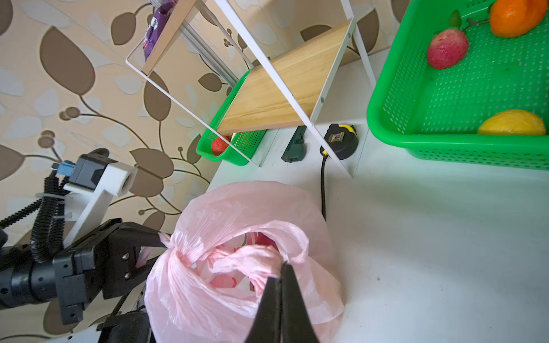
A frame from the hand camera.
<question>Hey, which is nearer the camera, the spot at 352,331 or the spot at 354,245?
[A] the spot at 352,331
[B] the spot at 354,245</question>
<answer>A</answer>
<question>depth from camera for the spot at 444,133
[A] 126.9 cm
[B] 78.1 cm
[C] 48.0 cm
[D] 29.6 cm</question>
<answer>D</answer>
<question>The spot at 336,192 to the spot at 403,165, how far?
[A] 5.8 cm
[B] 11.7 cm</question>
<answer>B</answer>
